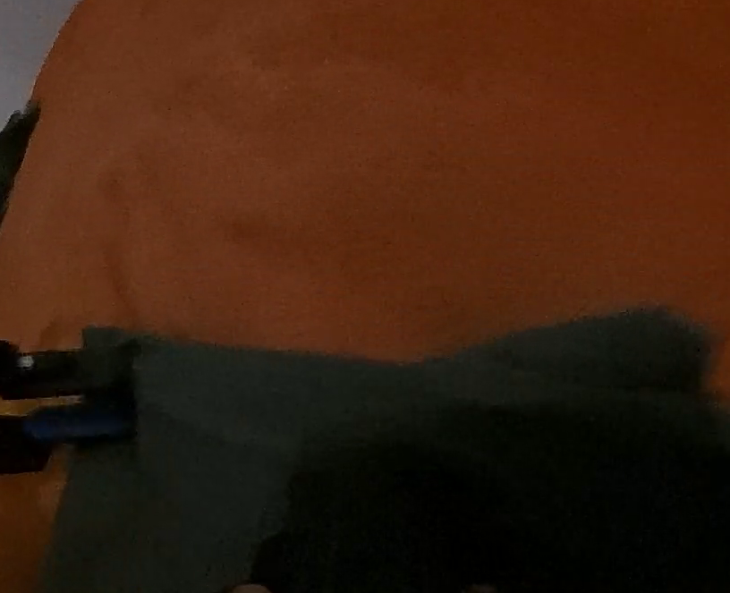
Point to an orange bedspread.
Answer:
[546, 99]

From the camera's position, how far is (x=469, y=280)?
0.170 metres

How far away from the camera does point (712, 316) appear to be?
12.2 centimetres

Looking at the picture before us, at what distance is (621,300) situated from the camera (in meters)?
0.138

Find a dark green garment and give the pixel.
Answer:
[368,421]

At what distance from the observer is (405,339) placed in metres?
0.178

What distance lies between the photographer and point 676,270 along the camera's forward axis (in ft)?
0.427

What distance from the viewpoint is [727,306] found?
0.394 feet

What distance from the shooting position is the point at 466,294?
16.9cm
